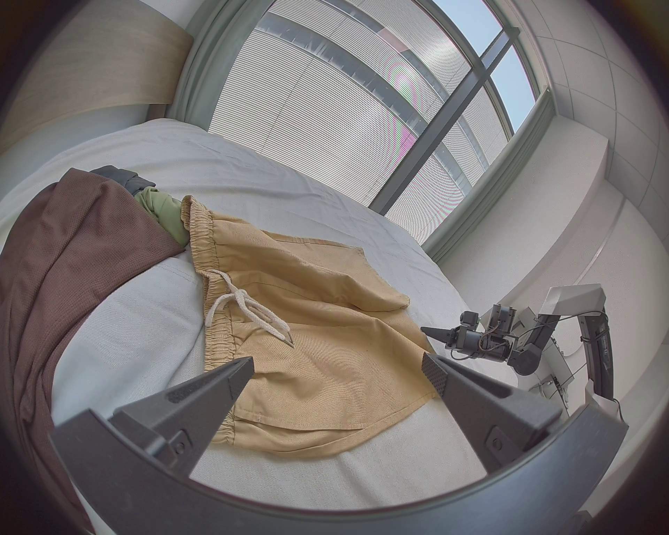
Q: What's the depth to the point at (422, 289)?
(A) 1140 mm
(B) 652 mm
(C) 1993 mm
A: (B) 652 mm
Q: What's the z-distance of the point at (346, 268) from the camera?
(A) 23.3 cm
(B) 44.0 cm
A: (B) 44.0 cm
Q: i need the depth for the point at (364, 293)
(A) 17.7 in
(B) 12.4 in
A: (B) 12.4 in
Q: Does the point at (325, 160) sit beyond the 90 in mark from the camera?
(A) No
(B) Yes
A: (A) No
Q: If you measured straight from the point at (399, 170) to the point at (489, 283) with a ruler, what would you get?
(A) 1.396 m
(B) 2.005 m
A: (A) 1.396 m
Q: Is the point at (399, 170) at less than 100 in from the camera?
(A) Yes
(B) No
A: (A) Yes
